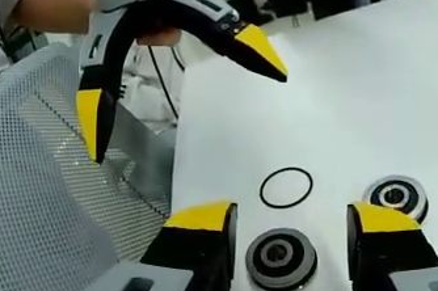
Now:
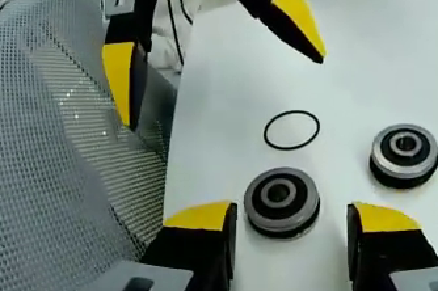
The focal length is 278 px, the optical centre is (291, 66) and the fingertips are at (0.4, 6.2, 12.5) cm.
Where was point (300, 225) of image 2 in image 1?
[299, 280]
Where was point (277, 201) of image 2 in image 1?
[276, 260]
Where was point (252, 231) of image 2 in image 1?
[255, 286]
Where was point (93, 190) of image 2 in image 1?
[103, 248]
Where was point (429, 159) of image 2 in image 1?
[418, 207]
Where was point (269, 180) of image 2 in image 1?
[267, 241]
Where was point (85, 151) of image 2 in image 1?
[93, 214]
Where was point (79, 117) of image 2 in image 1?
[82, 180]
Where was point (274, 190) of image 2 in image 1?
[273, 251]
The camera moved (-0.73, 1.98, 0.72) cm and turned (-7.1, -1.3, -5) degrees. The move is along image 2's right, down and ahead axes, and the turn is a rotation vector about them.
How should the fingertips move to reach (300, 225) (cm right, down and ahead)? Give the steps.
Match in image 1: (299, 280)
Lens distortion: too large to triangulate
Depth ~ 12.7 cm
Right of the camera ~ 0.5 cm
Down from the camera ~ 8.2 cm
From the fingertips = (right, down, depth) - fingertips = (0.5, 8.2, 12.7) - (0.4, 6.2, 12.5) = (0.1, 2.0, 0.2) cm
Is that point where the fingertips would close? no
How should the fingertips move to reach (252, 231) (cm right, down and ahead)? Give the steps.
Match in image 1: (255, 286)
Lens distortion: too large to triangulate
Depth ~ 14.0 cm
Right of the camera ~ -2.3 cm
Down from the camera ~ 9.6 cm
From the fingertips = (right, down, depth) - fingertips = (-2.3, 9.6, 14.0) - (0.4, 6.2, 12.5) = (-2.7, 3.4, 1.5) cm
Is that point where the fingertips would close? no
